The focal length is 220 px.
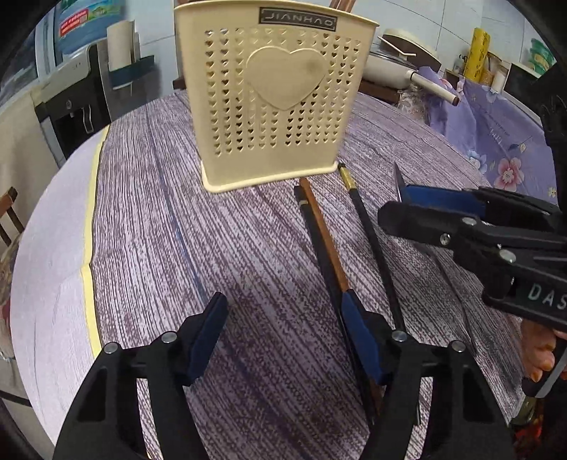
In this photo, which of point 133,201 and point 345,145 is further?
point 345,145

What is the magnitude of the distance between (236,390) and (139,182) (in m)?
0.205

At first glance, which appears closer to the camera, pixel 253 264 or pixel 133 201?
pixel 253 264

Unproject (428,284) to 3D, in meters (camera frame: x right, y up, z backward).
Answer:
(0.111, -0.036, -0.138)

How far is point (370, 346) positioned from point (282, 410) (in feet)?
0.202

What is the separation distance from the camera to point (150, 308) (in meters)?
0.114

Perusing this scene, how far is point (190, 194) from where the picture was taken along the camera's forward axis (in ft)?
0.576

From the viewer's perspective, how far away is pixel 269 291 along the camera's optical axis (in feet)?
0.427

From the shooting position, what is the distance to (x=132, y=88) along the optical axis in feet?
1.475

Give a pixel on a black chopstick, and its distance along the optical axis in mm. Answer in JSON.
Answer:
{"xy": [315, 241], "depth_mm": 152}

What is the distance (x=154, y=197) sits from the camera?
6.80 inches

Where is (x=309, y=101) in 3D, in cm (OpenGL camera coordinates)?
(1.9, 10.2, -13.9)

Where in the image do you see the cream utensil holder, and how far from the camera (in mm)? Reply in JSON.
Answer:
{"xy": [273, 99], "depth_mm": 128}

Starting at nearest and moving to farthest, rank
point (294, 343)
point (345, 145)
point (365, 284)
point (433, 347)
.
point (433, 347)
point (294, 343)
point (365, 284)
point (345, 145)

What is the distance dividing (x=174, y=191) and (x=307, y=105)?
13.5 centimetres

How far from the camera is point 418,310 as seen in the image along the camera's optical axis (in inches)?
4.92

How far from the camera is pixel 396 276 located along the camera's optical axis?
14.1 centimetres

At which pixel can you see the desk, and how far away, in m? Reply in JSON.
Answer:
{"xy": [177, 247], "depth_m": 0.143}

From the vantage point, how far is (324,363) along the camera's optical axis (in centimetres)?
10.5

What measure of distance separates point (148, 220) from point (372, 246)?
180mm
